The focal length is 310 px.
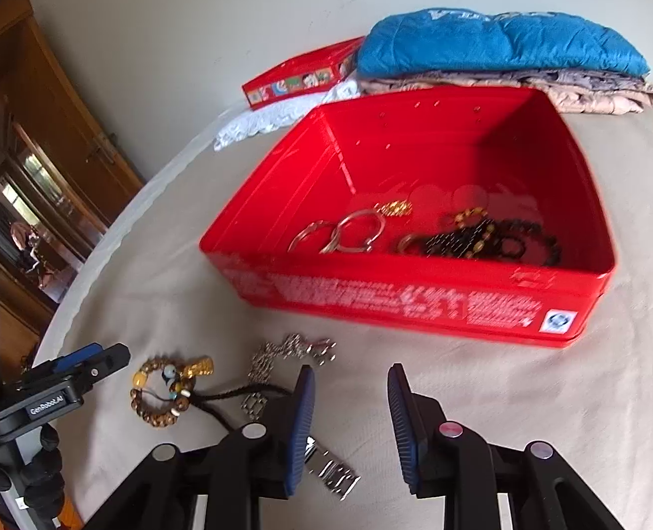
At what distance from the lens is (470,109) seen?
0.842ft

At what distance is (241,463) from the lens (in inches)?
2.36

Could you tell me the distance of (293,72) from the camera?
50.8cm

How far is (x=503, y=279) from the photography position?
0.368 ft

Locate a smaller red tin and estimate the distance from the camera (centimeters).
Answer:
[301, 78], 51.1 centimeters

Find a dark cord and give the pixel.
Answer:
(231,393)

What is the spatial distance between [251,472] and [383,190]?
0.260m

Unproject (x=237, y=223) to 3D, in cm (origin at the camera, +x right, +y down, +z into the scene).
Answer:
(-7.2, -3.4, 23.8)

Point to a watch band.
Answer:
(331, 473)

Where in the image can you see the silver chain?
(296, 354)

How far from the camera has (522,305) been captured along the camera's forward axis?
11.8 cm

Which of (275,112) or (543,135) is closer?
(543,135)

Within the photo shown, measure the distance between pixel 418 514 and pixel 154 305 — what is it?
322 mm

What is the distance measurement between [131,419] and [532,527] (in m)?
0.303

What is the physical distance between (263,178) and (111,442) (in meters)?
0.295

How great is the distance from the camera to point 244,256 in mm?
181

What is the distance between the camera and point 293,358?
19.7 centimetres

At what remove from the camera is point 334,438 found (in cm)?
15.2

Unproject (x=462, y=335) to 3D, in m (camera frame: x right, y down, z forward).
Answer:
(0.077, 0.039, 0.158)

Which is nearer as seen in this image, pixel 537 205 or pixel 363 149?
pixel 537 205

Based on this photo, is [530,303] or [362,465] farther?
[362,465]
